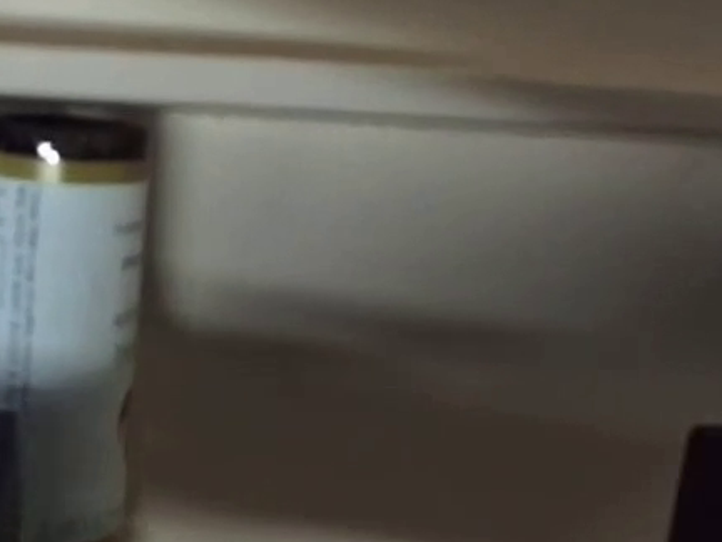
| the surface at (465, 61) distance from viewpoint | 0.182m |
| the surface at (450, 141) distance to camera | 0.183m |
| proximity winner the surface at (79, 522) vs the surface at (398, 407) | the surface at (79, 522) |
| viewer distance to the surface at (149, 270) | 0.177m |
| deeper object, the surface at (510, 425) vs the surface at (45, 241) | the surface at (510, 425) |
